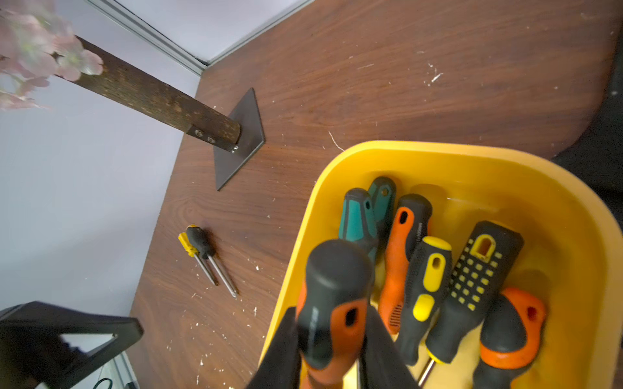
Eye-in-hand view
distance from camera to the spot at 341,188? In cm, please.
19.0 centimetres

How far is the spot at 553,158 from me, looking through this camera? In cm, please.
14.6 centimetres

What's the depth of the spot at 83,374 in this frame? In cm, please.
16.2 centimetres

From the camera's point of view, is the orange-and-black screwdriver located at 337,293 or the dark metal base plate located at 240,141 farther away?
the dark metal base plate

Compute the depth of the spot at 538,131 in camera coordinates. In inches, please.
6.2 inches

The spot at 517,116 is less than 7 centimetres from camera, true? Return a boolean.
false

